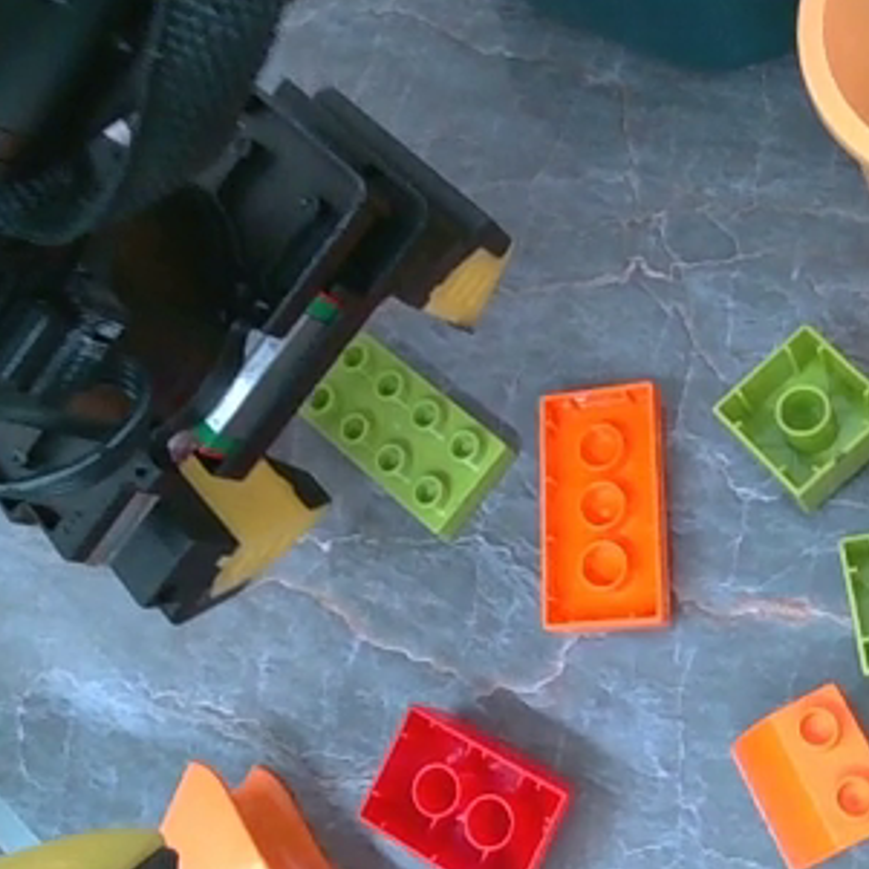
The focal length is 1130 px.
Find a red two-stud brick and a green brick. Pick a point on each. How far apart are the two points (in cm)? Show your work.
Red two-stud brick: pixel (460, 798), depth ≈ 27.4 cm
Green brick: pixel (806, 414), depth ≈ 27.8 cm
Offset in the image plane ≈ 12.6 cm
Depth offset = 27.8 − 27.4 = 0.4 cm
Total distance = √(offset in the image plane² + depth offset²) = √(12.6² + 0.4²) = 12.6 cm
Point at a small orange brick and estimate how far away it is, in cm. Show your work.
Position in the image: (815, 775)
Edges: (782, 708), (850, 845)
Size in pixels = √((850 − 782)² + (845 − 708)²) = 153 px
Actual size ≈ 3.1 cm
Distance = focal length × actual size ÷ size in pixels = 1130 × 3.1 ÷ 153 = 22.9 cm
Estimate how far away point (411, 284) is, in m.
0.234
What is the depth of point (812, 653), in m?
0.277
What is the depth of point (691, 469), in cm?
30.1
